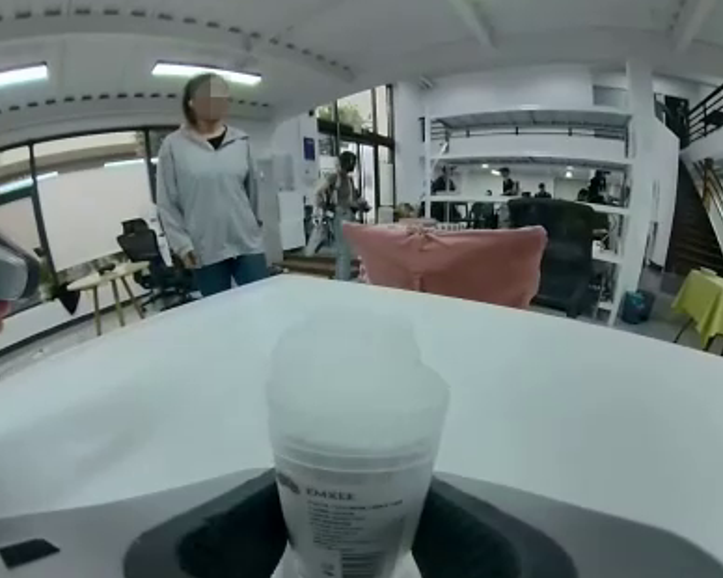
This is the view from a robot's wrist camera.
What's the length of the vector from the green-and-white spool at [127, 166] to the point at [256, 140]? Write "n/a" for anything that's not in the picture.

n/a

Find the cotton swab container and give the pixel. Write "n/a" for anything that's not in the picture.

[353, 476]

